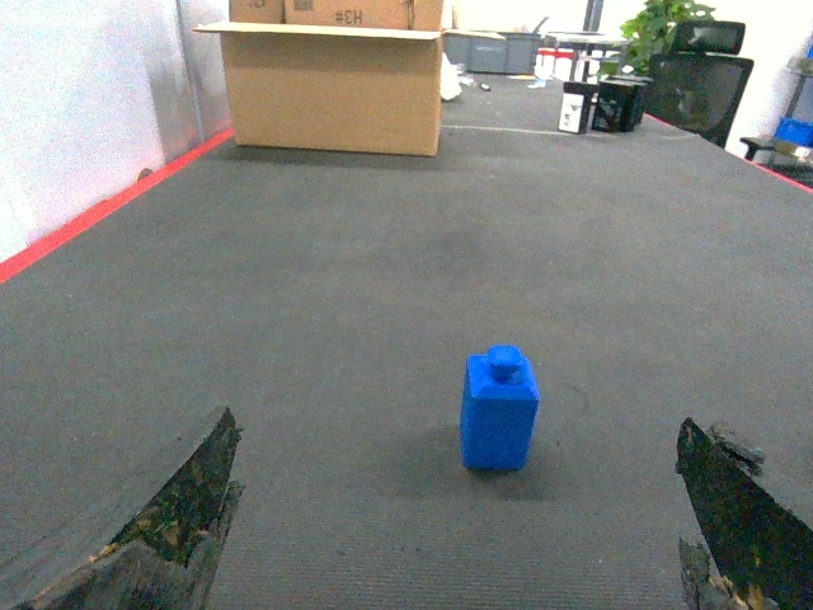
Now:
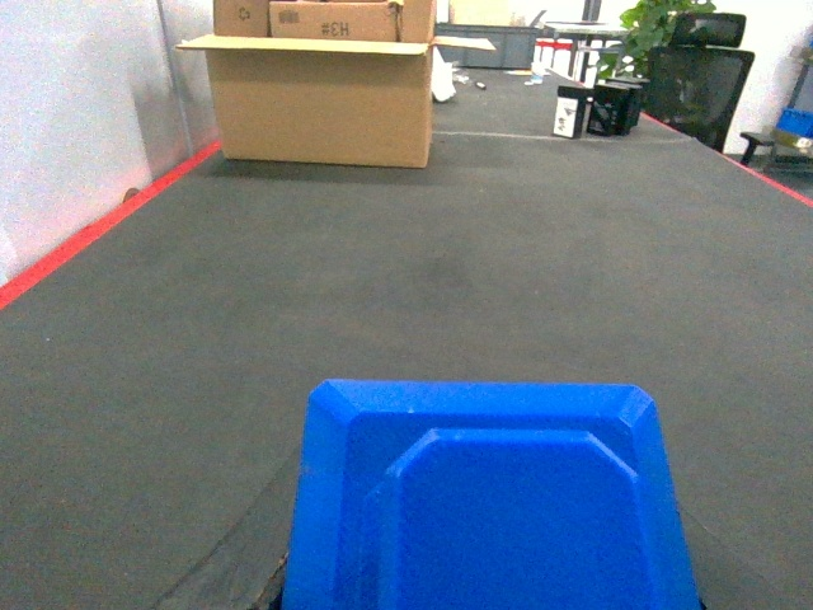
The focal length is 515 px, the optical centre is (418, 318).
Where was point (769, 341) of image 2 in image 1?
[780, 308]
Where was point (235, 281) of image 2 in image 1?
[253, 249]
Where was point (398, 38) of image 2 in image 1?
[410, 27]
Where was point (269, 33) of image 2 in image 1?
[284, 20]
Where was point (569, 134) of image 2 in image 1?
[575, 129]
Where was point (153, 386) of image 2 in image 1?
[176, 338]
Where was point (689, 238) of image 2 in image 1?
[697, 220]
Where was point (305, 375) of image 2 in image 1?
[326, 330]
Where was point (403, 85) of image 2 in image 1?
[415, 72]
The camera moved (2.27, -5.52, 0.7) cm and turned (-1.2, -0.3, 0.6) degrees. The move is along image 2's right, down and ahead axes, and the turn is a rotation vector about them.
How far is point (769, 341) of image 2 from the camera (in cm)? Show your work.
Match in image 1: (780, 308)
Lens distortion: small
Corrected for the turn = (780, 308) rotated by (1.2, 0.3, -0.6) degrees = (784, 293)
Parallax in y = 293 - 341 = -48 px
Pixels from centre = 293 - 318 = -25 px
Depth = (focal length × move down - pixels from centre × move ahead) / parallax = (515 × (-5.52) - (-25) × 0.7) / (-48) = (-2842.8 - (-17.5)) / (-48) = -2825.3 / (-48) = 58.9 cm
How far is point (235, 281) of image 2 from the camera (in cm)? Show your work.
Match in image 1: (253, 249)
Lens distortion: small
Corrected for the turn = (253, 249) rotated by (1.2, 0.3, -0.6) degrees = (255, 240)
Parallax in y = 240 - 281 = -41 px
Pixels from centre = 240 - 318 = -78 px
Depth = (focal length × move down - pixels from centre × move ahead) / parallax = (515 × (-5.52) - (-78) × 0.7) / (-41) = (-2842.8 - (-54.6)) / (-41) = -2788.2 / (-41) = 68.0 cm
